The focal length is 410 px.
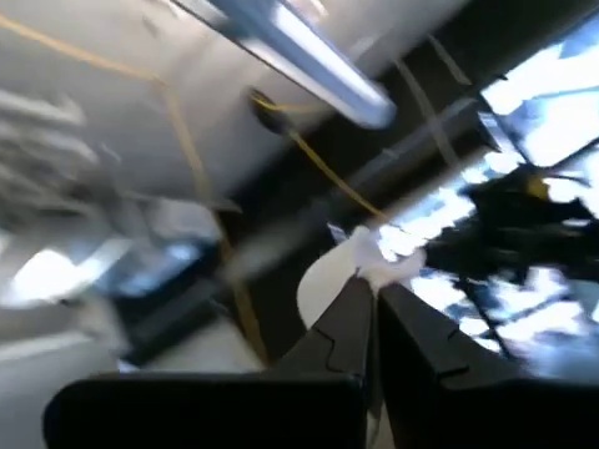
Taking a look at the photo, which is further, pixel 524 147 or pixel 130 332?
pixel 130 332

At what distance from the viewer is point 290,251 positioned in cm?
295.9

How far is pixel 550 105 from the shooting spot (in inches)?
87.61

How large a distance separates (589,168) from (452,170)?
73.2 cm

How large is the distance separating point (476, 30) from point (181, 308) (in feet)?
9.53

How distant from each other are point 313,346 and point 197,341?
11.120ft

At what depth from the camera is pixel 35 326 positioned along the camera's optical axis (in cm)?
323.4

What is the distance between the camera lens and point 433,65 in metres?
2.54

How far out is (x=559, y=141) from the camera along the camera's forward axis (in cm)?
219.6

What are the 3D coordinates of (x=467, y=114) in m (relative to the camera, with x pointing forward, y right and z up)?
(2.443, 1.041, 0.684)

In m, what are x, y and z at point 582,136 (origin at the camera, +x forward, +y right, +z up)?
(2.146, 1.575, 0.490)

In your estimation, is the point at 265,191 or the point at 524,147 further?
the point at 265,191

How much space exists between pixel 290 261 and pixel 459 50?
1.79m

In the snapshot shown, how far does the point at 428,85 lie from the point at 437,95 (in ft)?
0.30

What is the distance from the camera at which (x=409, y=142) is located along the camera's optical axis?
102.32 inches

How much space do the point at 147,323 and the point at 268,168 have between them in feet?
5.38

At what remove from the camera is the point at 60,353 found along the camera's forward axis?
319.5cm

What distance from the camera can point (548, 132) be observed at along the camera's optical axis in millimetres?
2225

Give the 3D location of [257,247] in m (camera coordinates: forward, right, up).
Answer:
(3.074, -0.309, -0.175)

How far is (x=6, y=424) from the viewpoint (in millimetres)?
3064

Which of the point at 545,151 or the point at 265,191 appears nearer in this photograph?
the point at 545,151
